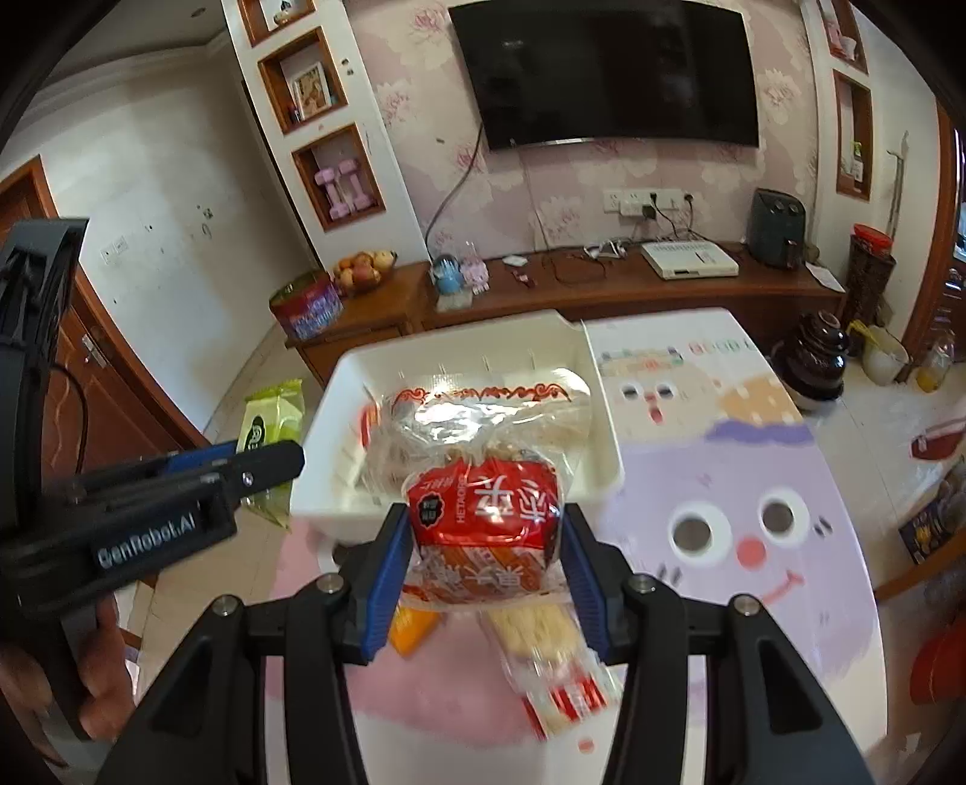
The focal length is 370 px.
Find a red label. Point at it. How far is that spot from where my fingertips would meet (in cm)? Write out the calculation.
Where the fingertips would meet: at (487, 517), depth ≈ 12.9 cm
Red label: at (483, 490), depth ≈ 11.7 cm
Ahead = object depth - fingertip depth = 11.7 - 12.9 = -1.2 cm
Right of the fingertips ≈ -0.1 cm
Down from the fingertips ≈ -1.3 cm
Straight-line distance = √(ahead² + right² + down²) = √((-1.2)² + (-0.1)² + (-1.3)²) = 1.8 cm
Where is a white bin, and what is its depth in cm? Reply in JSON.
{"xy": [604, 423], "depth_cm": 31.5}
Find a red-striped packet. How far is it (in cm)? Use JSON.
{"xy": [568, 695], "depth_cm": 21.4}
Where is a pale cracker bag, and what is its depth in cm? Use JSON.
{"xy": [538, 628], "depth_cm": 24.6}
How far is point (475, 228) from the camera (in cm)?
137.2
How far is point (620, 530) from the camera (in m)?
0.320
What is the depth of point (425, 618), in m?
0.278
